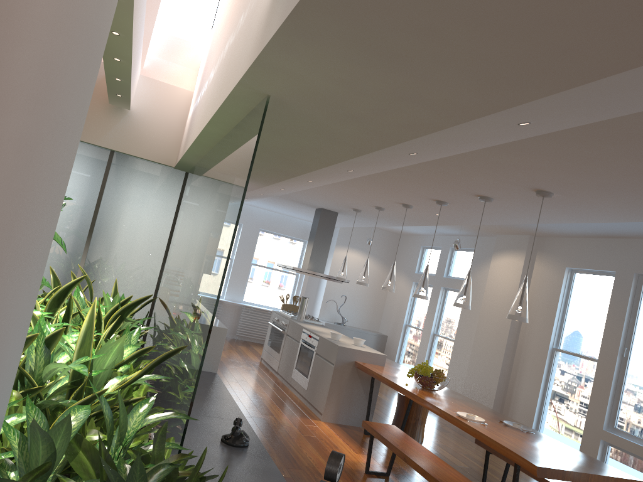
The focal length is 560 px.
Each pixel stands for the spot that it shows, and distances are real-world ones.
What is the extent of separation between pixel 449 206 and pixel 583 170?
7.52ft

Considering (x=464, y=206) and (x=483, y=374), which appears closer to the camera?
(x=464, y=206)

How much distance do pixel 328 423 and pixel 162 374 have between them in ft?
9.28

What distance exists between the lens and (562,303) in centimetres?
682

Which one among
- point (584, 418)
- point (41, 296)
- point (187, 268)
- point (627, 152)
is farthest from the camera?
point (584, 418)

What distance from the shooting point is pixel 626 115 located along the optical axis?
248cm

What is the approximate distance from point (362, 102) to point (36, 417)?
171cm

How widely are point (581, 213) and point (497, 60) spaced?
334cm

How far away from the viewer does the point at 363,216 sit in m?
8.20

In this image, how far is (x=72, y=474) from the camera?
87.6 inches

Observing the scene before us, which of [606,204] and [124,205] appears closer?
[606,204]

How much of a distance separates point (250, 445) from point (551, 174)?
2.63 metres

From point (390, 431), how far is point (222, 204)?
8.85 feet

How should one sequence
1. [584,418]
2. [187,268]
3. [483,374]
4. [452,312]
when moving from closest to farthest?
1. [187,268]
2. [584,418]
3. [483,374]
4. [452,312]

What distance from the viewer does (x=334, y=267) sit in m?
10.7

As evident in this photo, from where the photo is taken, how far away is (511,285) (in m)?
7.49

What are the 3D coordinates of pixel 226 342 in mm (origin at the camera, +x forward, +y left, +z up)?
(9853, 1672, -1806)

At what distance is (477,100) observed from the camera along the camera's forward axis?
6.65 ft

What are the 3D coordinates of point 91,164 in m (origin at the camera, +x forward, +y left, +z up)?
(5.63, 2.32, 0.77)

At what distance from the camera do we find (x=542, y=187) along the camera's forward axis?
406cm

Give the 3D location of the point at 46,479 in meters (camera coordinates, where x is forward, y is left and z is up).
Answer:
(1.76, 0.87, -0.75)

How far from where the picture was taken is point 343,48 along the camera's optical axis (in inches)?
73.3

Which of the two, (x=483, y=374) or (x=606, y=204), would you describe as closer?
(x=606, y=204)
